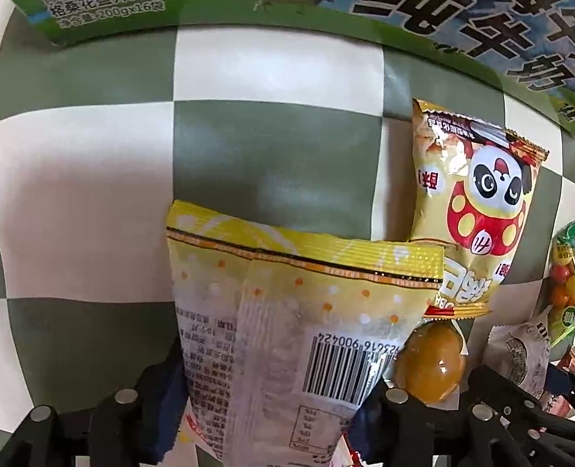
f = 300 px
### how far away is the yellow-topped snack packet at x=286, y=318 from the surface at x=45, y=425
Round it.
8 centimetres.

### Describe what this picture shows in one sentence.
A black gripper holds a yellow-topped packet above a green and white checkered surface, with a red and yellow cartoon-faced packet and other small items to the right.

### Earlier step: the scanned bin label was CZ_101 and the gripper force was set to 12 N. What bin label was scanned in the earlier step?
The scanned bin label was CZ_101.

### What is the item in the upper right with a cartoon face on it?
A red and yellow snack packet

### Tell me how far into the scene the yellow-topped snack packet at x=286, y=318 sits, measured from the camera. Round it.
8 centimetres.

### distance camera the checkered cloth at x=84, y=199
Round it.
11 centimetres.

